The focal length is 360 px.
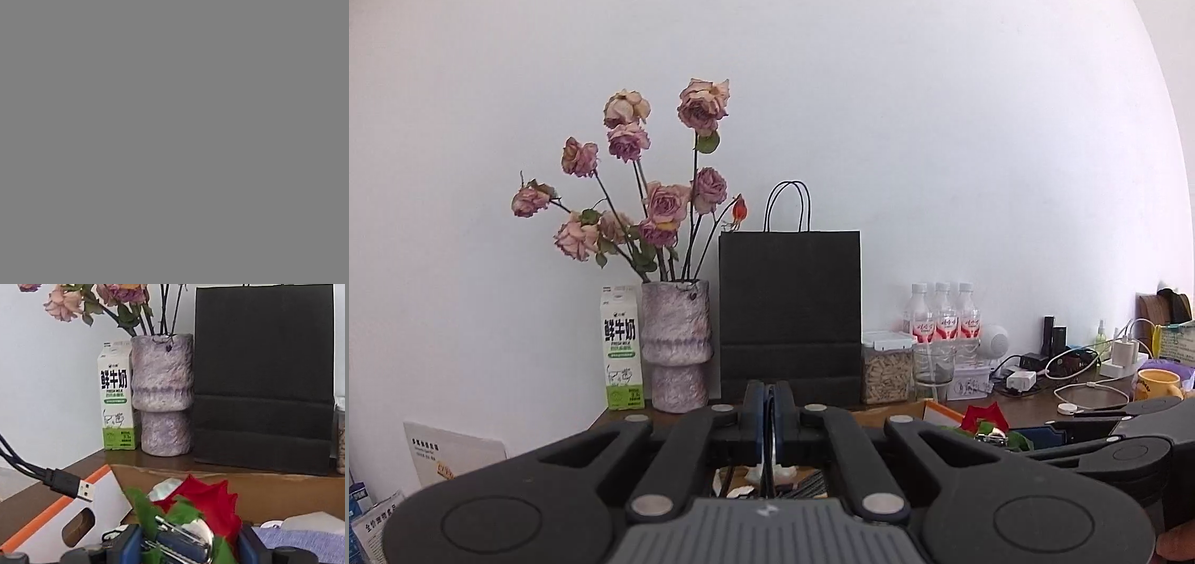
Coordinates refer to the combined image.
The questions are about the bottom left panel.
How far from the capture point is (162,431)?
71.7cm

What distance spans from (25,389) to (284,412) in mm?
769

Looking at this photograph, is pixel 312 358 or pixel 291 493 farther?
pixel 312 358

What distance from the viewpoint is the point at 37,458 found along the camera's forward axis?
1052 mm

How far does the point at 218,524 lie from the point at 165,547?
0.02 m

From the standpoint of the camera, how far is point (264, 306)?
579mm

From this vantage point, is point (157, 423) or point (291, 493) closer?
point (291, 493)

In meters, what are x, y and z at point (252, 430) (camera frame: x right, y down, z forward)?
(0.141, 0.011, 0.626)

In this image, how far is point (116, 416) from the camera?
0.77m

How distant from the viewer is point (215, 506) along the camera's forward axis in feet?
0.46

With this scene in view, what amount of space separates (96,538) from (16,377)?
79.5 centimetres

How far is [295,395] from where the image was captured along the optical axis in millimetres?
579

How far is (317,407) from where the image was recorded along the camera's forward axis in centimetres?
56.4

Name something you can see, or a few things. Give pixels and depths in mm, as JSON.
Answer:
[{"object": "red artificial rose", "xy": [213, 505], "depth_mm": 141}, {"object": "metal nail clipper", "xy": [189, 546], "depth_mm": 126}, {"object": "milk carton", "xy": [118, 399], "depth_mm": 757}, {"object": "black paper bag", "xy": [264, 380], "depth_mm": 600}]

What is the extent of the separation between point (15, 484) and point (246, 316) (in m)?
0.94

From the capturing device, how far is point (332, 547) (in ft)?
0.90

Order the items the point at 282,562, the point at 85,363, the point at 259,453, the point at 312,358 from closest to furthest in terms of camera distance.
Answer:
the point at 282,562 < the point at 312,358 < the point at 259,453 < the point at 85,363

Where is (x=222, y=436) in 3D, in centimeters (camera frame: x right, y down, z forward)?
(9.1, 2.2, 65.2)
